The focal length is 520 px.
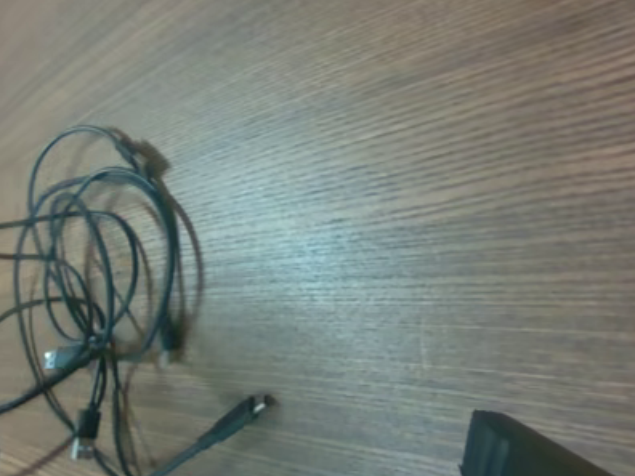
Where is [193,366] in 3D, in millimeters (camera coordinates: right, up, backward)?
(-65, -67, -263)

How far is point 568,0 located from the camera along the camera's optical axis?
6.74 inches

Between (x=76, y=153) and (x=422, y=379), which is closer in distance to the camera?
(x=422, y=379)

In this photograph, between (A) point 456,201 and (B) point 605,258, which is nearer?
(B) point 605,258

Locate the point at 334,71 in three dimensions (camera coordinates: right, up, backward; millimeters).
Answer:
(6, 69, -219)

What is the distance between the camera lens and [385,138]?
0.671ft

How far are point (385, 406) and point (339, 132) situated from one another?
10.9cm

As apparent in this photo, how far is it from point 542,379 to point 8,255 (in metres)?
0.39

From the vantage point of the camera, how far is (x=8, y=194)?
0.40 m

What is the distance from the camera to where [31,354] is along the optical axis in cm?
36.7

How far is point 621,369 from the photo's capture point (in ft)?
0.53

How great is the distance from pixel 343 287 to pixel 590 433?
0.09 meters

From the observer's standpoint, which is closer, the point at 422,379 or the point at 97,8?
the point at 422,379

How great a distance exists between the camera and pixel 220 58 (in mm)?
257

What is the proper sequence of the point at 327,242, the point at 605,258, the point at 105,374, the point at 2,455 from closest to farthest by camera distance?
the point at 605,258, the point at 327,242, the point at 105,374, the point at 2,455

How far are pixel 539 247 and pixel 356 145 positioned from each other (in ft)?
0.25

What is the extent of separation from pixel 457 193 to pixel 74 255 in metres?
0.26

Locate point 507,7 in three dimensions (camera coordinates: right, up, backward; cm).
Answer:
(6.1, 7.6, -18.1)

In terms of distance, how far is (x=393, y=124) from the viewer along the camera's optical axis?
8.00 inches

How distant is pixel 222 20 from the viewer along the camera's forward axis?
10.14 inches

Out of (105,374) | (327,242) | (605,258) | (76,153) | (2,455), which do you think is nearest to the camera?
(605,258)

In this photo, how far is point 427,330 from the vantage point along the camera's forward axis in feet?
0.63

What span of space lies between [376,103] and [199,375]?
0.514ft
